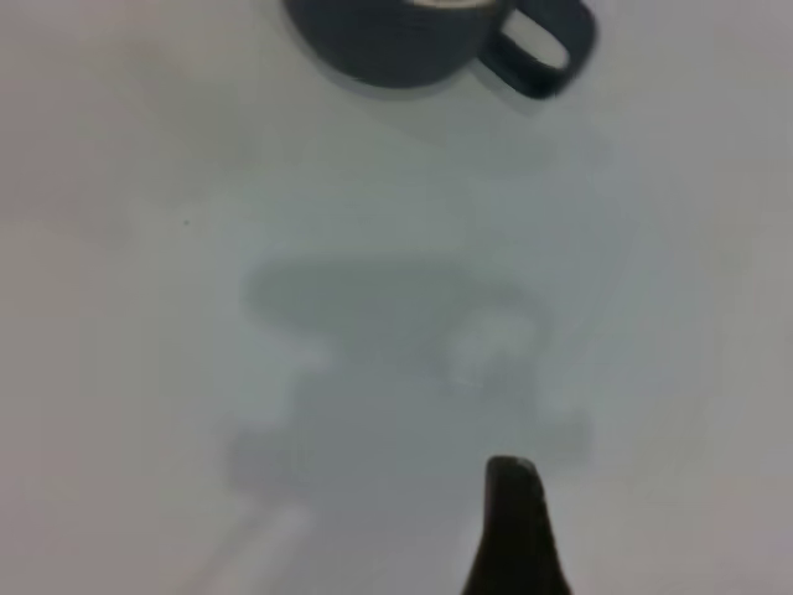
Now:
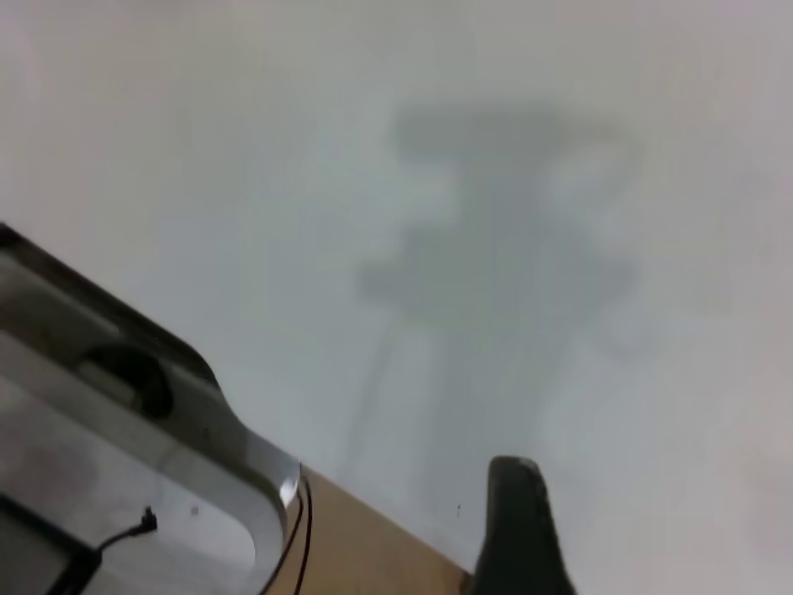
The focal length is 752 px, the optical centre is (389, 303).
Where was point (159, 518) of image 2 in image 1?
out of view
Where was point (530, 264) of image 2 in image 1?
[205, 288]
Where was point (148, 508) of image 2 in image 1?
out of view
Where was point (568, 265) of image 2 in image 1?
[260, 296]
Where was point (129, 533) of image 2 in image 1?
out of view
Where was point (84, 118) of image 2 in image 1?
out of view
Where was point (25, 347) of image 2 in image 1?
out of view
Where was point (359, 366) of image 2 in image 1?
out of view
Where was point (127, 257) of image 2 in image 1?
out of view
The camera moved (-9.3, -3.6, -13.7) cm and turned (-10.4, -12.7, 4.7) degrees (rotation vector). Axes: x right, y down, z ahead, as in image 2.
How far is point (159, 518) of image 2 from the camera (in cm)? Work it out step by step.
Match in image 1: out of view, so can't triangulate
Depth ≈ 76.4 cm
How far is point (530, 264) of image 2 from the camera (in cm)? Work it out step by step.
Match in image 1: (205, 288)
Lens distortion: small
Without the rotation = (205, 288) rotated by (10.4, 12.7, -4.7) degrees = (368, 160)
Parallax in x = 368 - 530 = -162 px
Pixels from centre = 368 - 389 = -21 px
Depth = (focal length * move right - pixels from centre * move ahead) / parallax = (752 * (-9.3) - (-21) * (-13.7)) / (-162) = (-6993.6 - 287.7) / (-162) = -7281.3 / (-162) = 44.9 cm
